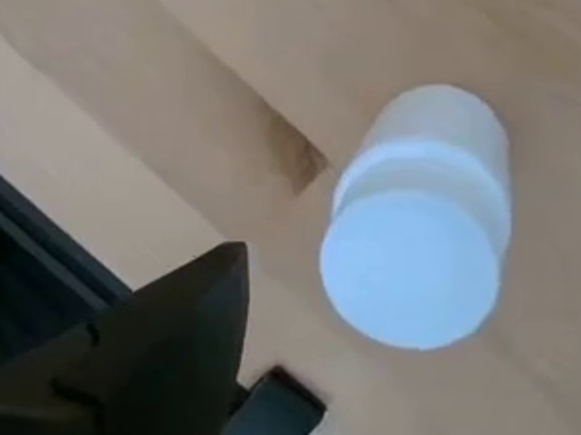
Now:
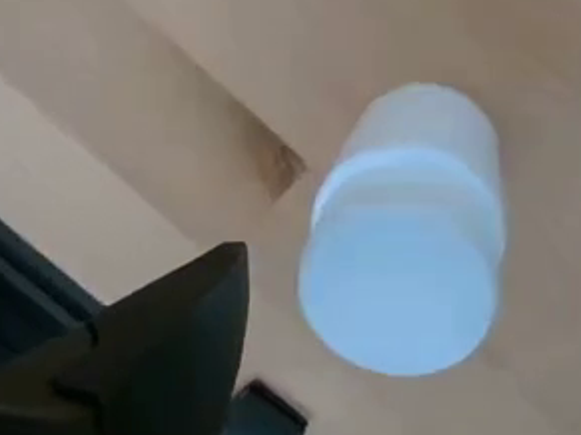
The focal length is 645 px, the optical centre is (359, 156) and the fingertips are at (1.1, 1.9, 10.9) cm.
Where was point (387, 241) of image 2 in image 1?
[401, 227]
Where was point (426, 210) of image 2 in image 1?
[436, 199]
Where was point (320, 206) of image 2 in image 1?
[340, 196]
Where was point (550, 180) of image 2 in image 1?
[556, 178]
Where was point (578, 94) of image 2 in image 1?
out of view
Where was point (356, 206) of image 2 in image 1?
[374, 196]
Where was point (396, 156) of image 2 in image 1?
[411, 150]
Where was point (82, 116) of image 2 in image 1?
[120, 114]
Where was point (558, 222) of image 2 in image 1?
[563, 218]
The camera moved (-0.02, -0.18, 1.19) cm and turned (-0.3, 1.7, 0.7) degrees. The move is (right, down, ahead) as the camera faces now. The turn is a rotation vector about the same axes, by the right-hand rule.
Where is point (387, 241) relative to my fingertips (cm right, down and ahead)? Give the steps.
Match in image 1: (401, 227)
Lens distortion: small
With the camera's turn undone = (401, 227) rotated by (0.3, -1.7, -0.7) degrees = (383, 223)
Disparity in y = 223 − 241 = -18 px
Pixels from centre = 223 − 156 = 67 px
Depth = (focal length × move down − pixels from centre × move ahead) ÷ disparity = (645 × (-0.18) − 67 × 1.19) ÷ (-18) = (-116.1 − 79.73) ÷ (-18) = -195.83 ÷ (-18) = 10.9 cm
Right of the camera = (x − centre x) × depth ÷ focal length = (387 − 359) × 10.9 ÷ 645 = 0.5 cm
Down from the camera = (y − centre y) × depth ÷ focal length = (241 − 156) × 10.9 ÷ 645 = 1.4 cm
From the fingertips = (right, down, depth) − fingertips = (0.5, 1.4, 10.9) − (1.1, 1.9, 10.9) = (-0.6, -0.5, 0.0) cm
Between the fingers? yes
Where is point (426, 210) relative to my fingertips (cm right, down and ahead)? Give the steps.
Match in image 1: (436, 199)
Lens distortion: small
With the camera's turn undone = (436, 199) rotated by (0.3, -1.7, -0.7) degrees = (417, 195)
Disparity in y = 195 − 210 = -15 px
Pixels from centre = 195 − 156 = 39 px
Depth = (focal length × move down − pixels from centre × move ahead) ÷ disparity = (645 × (-0.18) − 39 × 1.19) ÷ (-15) = (-116.1 − 46.41) ÷ (-15) = -162.51 ÷ (-15) = 10.8 cm
Right of the camera = (x − centre x) × depth ÷ focal length = (426 − 359) × 10.8 ÷ 645 = 1.1 cm
Down from the camera = (y − centre y) × depth ÷ focal length = (210 − 156) × 10.8 ÷ 645 = 0.9 cm
From the fingertips = (right, down, depth) − fingertips = (1.1, 0.9, 10.8) − (1.1, 1.9, 10.9) = (0.0, -1.0, -0.1) cm
Between the fingers? yes
